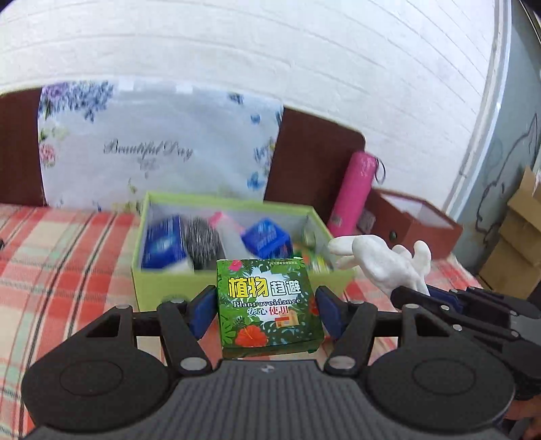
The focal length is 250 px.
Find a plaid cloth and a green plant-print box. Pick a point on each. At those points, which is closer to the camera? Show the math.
Plaid cloth: at (64, 263), depth ~ 29.0 cm
Green plant-print box: at (267, 310), depth ~ 13.2 cm
Depths: 13.2 < 29.0
Closer to the camera: green plant-print box
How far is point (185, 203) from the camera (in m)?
0.367
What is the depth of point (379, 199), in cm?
55.0
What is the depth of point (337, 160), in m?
0.525
